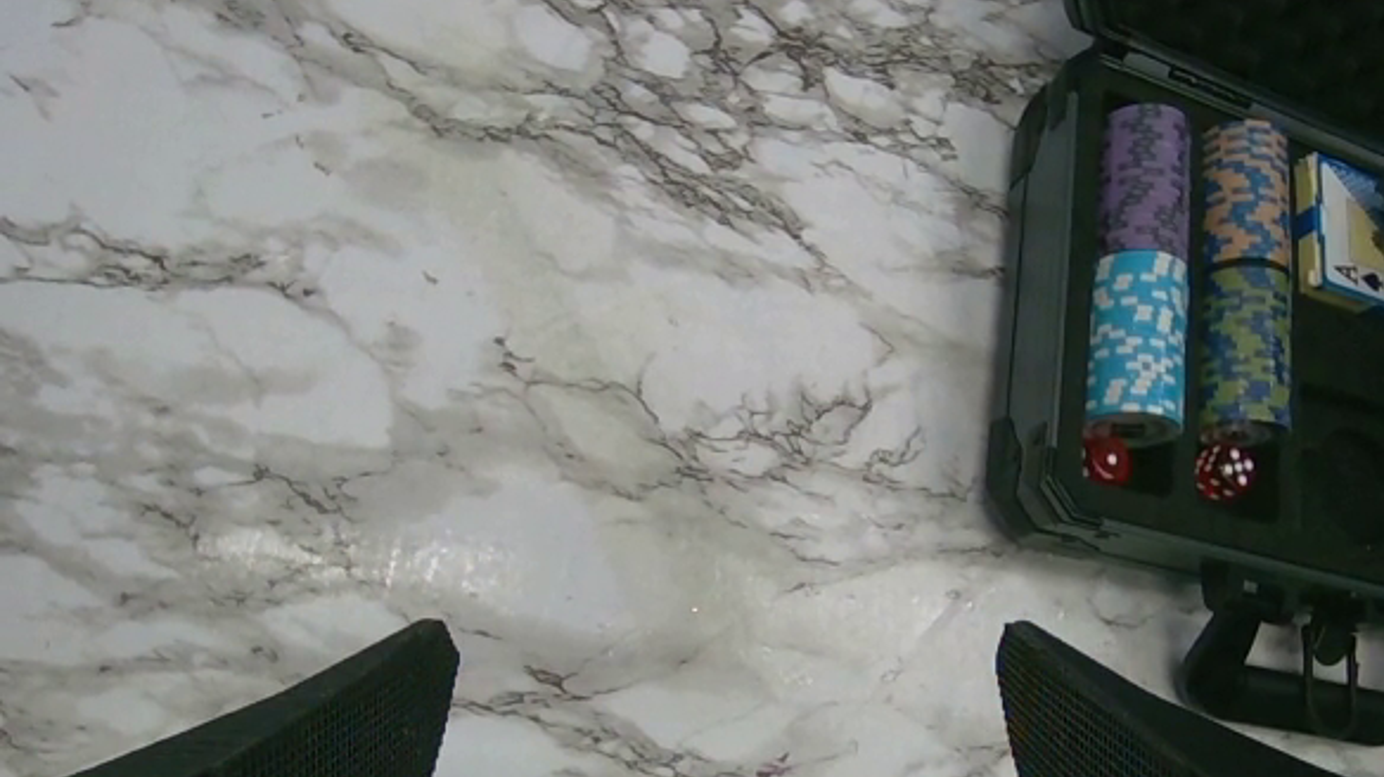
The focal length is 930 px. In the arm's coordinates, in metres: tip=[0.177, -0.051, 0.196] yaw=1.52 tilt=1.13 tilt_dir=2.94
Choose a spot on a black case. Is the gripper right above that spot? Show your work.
Black case: at (1330, 41)
Going straight down, the gripper lands at: (582, 696)
Error right in the image ≈ 0.316 m
Error up in the image ≈ 0.293 m
Image right, in the arm's axes = (cos(yaw), sin(yaw)) = (cos(1.52), sin(1.52)) = (0.051, 0.999)
Image up, in the arm's axes = (-sin(yaw), cos(yaw)) = (-0.999, 0.051)
Move = error right × image right + error up × image up = 0.316 × (0.051, 0.999) + 0.293 × (-0.999, 0.051) = (-0.277, 0.331) m
Goal = tip + move = (0.177, -0.051) + (-0.277, 0.331) = (-0.100, 0.280) m
Distance to move = √((-0.277)² + 0.331²) = 0.432 m
Lined up (within 0.02 m)? 0.432 ≥ 0.02, so no
